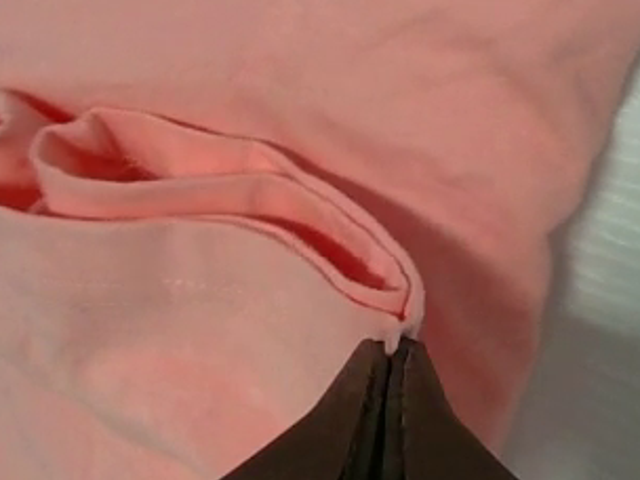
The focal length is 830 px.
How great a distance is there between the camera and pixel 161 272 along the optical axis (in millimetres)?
215

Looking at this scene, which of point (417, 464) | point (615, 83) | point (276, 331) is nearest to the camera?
point (417, 464)

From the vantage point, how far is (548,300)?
0.622 ft

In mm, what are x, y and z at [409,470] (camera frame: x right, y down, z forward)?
(9, 24, 86)

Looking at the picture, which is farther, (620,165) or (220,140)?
(220,140)

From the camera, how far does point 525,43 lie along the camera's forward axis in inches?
6.82

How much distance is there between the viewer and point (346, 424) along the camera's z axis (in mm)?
101

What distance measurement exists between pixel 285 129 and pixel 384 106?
0.027m

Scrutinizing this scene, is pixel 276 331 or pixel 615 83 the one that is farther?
pixel 276 331

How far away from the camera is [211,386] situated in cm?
22.1

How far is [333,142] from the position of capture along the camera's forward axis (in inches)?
7.78

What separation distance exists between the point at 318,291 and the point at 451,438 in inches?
3.78

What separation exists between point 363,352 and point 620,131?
0.267ft

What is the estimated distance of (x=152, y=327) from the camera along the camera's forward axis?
225 mm

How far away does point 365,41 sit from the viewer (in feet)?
0.632

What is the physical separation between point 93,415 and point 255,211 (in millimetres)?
95

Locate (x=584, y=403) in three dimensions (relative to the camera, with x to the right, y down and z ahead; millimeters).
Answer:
(63, 39, 190)

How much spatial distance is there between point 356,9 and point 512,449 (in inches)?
4.49

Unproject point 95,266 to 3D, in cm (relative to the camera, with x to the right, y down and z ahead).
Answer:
(-5.7, 0.7, 22.0)

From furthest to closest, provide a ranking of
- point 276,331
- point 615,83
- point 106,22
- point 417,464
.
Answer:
point 106,22 → point 276,331 → point 615,83 → point 417,464

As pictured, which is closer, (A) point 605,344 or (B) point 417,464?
(B) point 417,464

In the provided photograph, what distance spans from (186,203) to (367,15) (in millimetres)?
63

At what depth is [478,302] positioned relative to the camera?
0.609 feet
